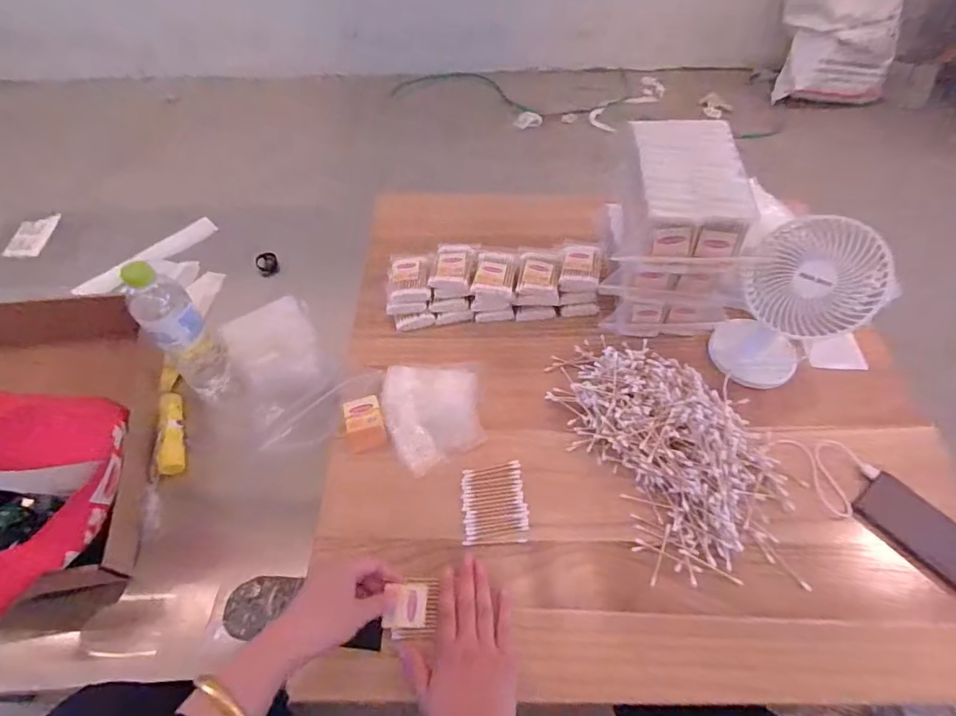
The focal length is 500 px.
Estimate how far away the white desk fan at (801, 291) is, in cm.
62.1
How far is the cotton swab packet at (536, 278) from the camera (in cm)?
73.3
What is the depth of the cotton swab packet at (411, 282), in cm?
74.2
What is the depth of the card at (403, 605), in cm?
51.1
